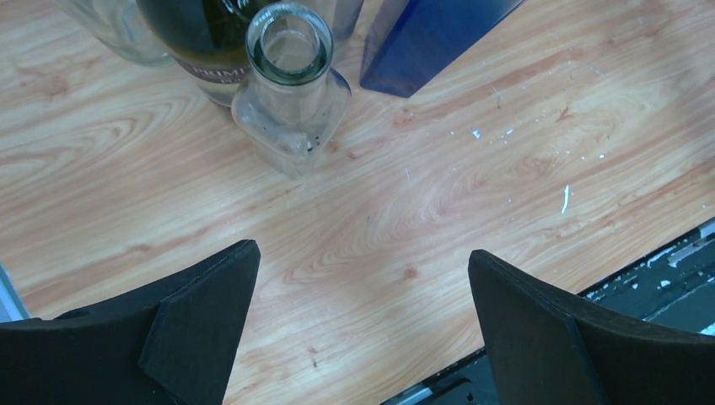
Is the bottle @ column 291, row 100 left or right of the robot hand?
Left.
In the direction the gripper is pointing, how far off is the bottle @ column 291, row 100 (cm)?
4 cm.
